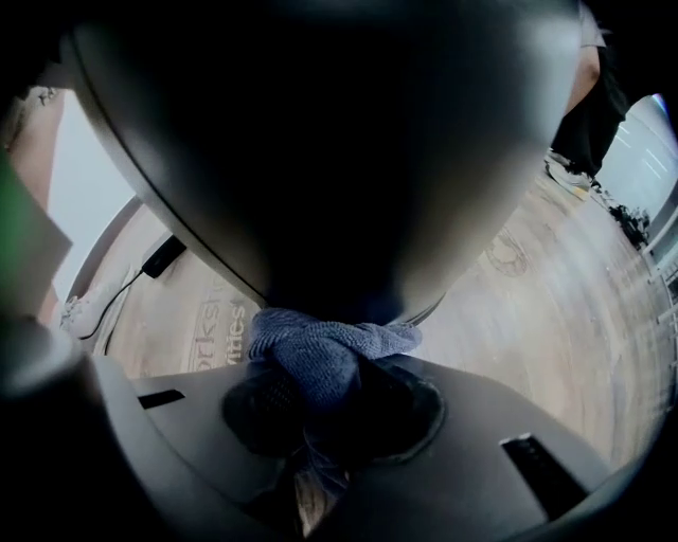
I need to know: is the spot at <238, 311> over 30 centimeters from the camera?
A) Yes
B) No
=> B) No
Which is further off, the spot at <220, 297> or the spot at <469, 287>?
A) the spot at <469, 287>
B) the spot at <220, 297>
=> B) the spot at <220, 297>
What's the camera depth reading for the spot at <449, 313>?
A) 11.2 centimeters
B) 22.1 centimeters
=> A) 11.2 centimeters
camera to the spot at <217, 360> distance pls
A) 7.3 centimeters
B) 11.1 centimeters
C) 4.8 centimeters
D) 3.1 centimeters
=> B) 11.1 centimeters
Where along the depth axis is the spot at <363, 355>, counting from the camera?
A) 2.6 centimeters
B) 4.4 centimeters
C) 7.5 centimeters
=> C) 7.5 centimeters
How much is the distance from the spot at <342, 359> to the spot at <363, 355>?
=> 1.2 centimeters
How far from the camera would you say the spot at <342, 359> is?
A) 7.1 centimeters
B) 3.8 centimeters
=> A) 7.1 centimeters
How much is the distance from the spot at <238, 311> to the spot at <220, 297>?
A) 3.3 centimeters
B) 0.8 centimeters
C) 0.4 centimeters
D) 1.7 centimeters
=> A) 3.3 centimeters
